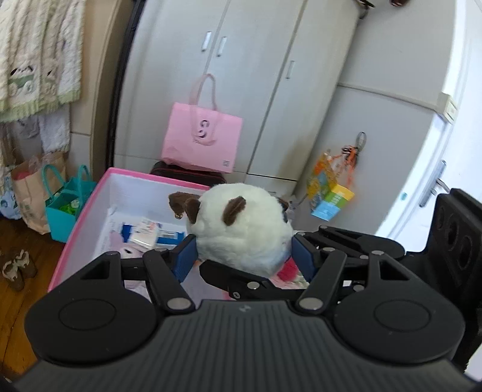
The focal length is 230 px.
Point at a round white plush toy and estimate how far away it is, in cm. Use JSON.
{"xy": [241, 229], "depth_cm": 13.6}
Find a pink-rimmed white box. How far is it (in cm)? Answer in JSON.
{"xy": [90, 205], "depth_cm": 28.6}
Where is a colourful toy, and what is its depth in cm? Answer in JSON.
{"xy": [331, 190], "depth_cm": 91.1}
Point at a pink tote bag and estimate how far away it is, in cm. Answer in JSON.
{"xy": [201, 136], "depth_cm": 94.6}
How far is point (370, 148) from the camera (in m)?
0.875
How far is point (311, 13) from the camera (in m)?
0.855
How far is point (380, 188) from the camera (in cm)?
78.8
